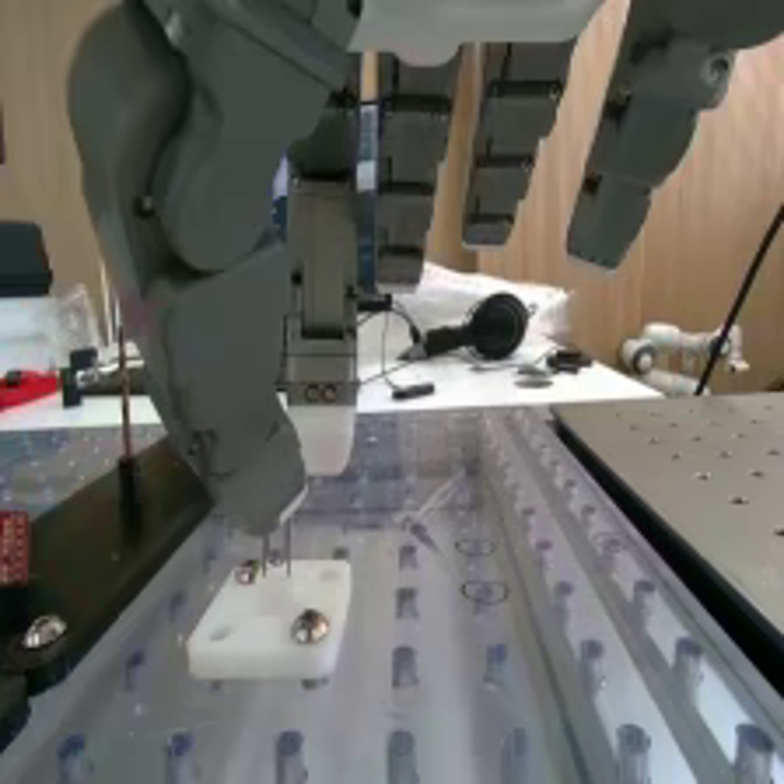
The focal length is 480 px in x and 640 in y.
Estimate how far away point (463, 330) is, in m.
0.970
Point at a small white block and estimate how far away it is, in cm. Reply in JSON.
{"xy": [246, 635], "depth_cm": 12.7}
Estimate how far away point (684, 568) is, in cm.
17.2
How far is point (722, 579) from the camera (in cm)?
15.1
